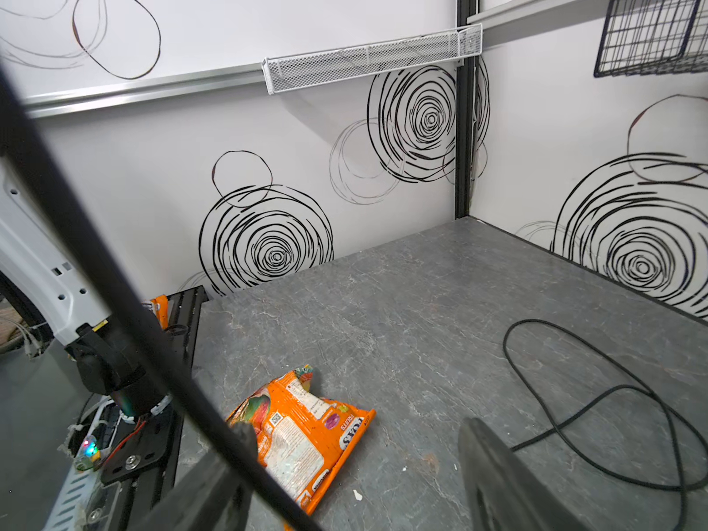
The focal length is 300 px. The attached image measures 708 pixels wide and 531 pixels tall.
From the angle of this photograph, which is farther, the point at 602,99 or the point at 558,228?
the point at 558,228

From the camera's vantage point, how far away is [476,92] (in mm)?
740

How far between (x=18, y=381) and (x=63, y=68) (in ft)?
1.665

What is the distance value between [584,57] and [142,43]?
764mm

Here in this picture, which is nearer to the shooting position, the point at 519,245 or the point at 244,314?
the point at 244,314

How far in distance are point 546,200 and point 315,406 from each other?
0.623m

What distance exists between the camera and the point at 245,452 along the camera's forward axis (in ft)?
0.213

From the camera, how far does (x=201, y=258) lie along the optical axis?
0.688 m

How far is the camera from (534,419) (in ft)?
1.109

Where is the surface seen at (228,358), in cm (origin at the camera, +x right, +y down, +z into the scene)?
(-20.9, 14.5, 49.8)

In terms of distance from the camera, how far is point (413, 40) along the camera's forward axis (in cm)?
61.4

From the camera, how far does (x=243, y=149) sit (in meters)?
0.634

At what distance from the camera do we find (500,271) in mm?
582

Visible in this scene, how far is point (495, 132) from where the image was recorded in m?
0.728

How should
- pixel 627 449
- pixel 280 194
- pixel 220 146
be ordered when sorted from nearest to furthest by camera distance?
pixel 627 449 < pixel 220 146 < pixel 280 194

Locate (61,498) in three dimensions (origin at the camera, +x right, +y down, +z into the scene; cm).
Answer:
(-33.4, 24.9, 34.2)

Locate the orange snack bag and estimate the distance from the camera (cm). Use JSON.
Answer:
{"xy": [305, 436], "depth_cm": 31.8}

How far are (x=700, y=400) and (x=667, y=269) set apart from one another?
23.0 centimetres
